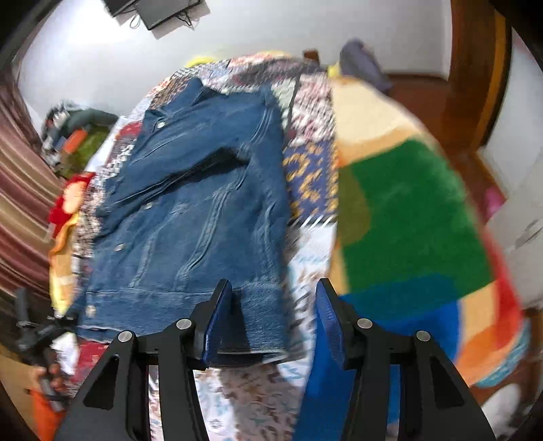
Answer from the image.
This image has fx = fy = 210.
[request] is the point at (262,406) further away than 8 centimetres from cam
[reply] yes
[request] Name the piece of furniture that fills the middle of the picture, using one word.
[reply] Bed
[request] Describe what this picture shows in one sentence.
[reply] A dark blue garment is spread out on a bed with a colourful patterned cover, with black gripper fingers visible along the bottom edge.
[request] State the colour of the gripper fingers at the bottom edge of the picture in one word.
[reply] Black
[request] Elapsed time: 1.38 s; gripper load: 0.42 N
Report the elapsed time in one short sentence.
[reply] The elapsed time is 1.38 s.
